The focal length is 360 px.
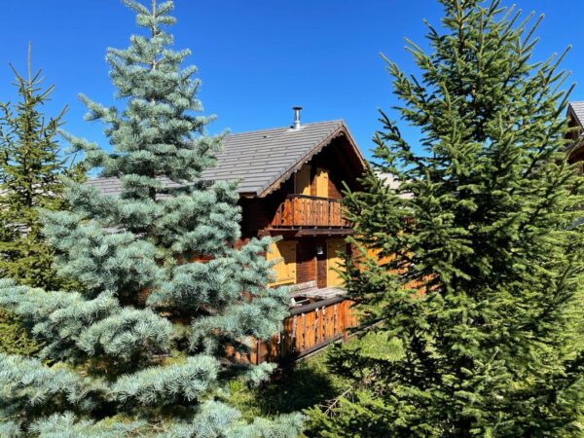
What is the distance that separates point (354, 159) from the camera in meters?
15.5

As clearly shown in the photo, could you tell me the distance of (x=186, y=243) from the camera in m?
4.21

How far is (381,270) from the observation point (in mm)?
3992

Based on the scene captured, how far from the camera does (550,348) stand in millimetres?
3178

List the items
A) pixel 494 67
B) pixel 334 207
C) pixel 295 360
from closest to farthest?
1. pixel 494 67
2. pixel 295 360
3. pixel 334 207

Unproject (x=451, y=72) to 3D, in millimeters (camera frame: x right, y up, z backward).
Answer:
(1879, 1729, -4297)

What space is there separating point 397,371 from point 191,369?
260cm

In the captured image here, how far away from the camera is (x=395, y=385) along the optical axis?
4238 millimetres

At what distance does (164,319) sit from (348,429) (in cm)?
247

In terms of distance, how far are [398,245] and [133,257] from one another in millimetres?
2842

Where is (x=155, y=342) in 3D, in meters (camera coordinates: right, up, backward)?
(-1.37, -1.23, -3.64)

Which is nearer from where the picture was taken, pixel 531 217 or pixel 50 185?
pixel 531 217

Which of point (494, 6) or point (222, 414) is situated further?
point (494, 6)

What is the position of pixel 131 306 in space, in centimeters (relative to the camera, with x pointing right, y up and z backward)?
(-171, -93, -390)

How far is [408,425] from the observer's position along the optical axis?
3695mm

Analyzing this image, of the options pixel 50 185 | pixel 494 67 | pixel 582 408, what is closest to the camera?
pixel 582 408

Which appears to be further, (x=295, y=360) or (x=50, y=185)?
(x=295, y=360)

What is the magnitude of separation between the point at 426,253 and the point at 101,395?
12.2 feet

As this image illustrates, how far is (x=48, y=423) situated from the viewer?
3268mm

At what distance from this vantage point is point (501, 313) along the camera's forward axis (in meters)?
3.57

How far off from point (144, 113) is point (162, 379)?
9.85 feet

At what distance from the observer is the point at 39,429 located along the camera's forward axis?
10.8 ft

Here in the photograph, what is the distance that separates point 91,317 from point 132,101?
96.1 inches
